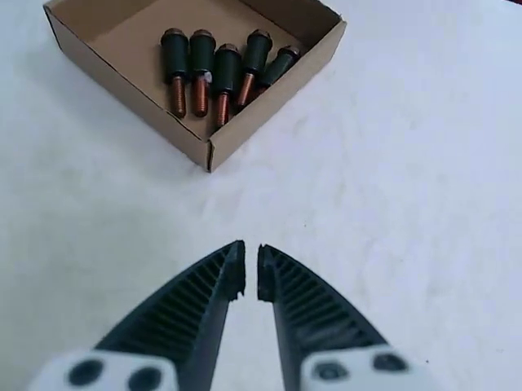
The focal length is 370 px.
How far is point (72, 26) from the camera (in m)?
0.263
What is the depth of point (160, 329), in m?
0.088
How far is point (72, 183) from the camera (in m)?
0.241
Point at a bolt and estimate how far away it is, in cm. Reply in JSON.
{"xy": [174, 41], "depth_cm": 27.8}
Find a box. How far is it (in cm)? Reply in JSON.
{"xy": [109, 37], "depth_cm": 29.4}
